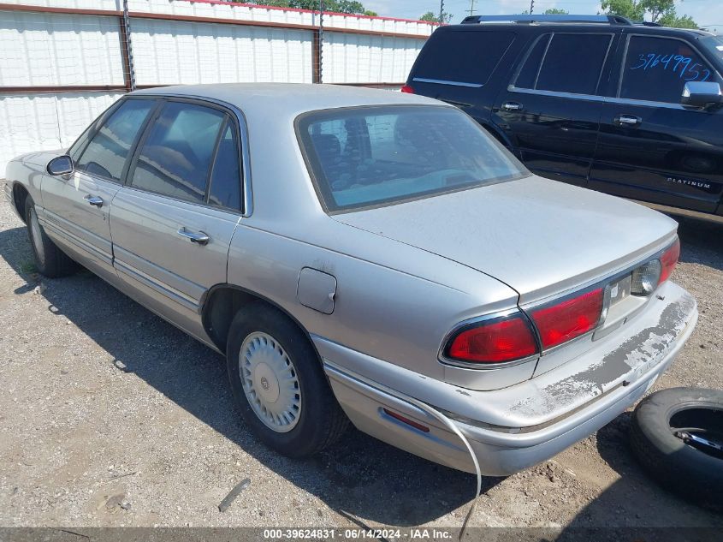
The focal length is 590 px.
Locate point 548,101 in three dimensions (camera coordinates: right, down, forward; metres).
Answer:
(1.88, -1.70, 5.89)

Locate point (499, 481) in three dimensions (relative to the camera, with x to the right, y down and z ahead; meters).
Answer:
(0.62, 0.95, 2.67)

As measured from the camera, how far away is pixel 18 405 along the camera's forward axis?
321 centimetres

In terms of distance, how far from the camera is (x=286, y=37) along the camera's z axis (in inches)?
473

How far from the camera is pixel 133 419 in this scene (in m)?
3.11

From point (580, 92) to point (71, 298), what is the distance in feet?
16.3

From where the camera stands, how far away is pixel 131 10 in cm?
962

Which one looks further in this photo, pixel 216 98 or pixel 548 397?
pixel 216 98

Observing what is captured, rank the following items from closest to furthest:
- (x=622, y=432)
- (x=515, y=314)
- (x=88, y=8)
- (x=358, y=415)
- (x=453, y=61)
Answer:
(x=515, y=314) < (x=358, y=415) < (x=622, y=432) < (x=453, y=61) < (x=88, y=8)

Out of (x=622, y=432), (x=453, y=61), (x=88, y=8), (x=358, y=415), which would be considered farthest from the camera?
(x=88, y=8)

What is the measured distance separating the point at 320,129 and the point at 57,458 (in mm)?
2004

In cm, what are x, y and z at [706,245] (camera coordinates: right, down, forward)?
(350, -26, 597)

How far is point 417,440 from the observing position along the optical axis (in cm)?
215

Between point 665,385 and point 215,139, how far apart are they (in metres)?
2.88

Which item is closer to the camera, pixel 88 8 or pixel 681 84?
pixel 681 84

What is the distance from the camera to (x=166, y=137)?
11.0 ft

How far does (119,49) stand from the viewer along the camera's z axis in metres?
9.61

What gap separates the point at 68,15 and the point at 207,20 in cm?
241

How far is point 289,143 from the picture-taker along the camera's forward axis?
2.67 m

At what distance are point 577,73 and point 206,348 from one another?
4.47 meters

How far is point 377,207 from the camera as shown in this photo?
2.54 metres

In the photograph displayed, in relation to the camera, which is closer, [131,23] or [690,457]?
[690,457]

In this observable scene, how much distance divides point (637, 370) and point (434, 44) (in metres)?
5.53
